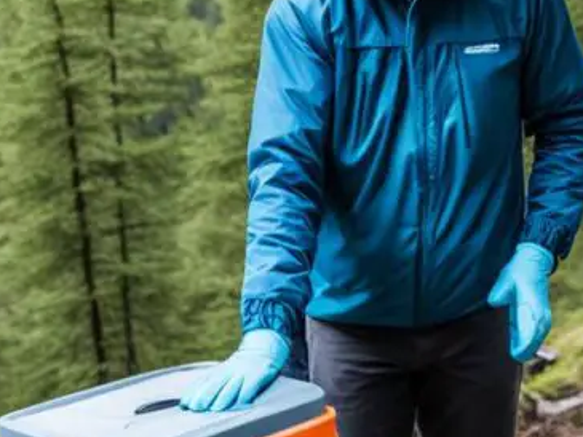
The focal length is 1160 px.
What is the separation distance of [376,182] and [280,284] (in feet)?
1.10

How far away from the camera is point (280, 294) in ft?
8.18

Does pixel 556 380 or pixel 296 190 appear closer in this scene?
pixel 296 190

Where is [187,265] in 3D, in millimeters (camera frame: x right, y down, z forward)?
(-1837, 835, 21188)

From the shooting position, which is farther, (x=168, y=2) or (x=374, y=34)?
(x=168, y=2)

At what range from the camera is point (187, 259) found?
21452 mm

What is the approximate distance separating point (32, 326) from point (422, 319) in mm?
18438

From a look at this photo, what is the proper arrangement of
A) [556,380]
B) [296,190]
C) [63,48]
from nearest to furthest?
[296,190] < [556,380] < [63,48]

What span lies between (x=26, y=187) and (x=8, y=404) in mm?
6418

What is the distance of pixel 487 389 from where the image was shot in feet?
9.18

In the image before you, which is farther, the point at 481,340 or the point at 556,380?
the point at 556,380

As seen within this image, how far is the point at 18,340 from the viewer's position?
22.4 meters

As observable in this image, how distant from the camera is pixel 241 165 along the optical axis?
1514 centimetres

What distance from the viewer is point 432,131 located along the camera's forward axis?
2.59m

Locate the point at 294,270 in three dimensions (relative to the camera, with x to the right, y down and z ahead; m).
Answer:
(0.01, 0.11, 2.51)

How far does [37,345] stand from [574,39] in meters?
17.5

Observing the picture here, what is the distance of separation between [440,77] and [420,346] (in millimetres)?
631

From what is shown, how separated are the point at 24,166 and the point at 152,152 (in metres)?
1.90

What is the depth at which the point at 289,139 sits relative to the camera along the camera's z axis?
254cm

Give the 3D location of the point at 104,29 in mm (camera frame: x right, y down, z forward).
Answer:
(-2840, -2903, 18039)

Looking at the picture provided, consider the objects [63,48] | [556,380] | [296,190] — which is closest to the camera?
[296,190]

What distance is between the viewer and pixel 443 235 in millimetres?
2630

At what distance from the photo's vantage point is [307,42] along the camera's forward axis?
2593 millimetres
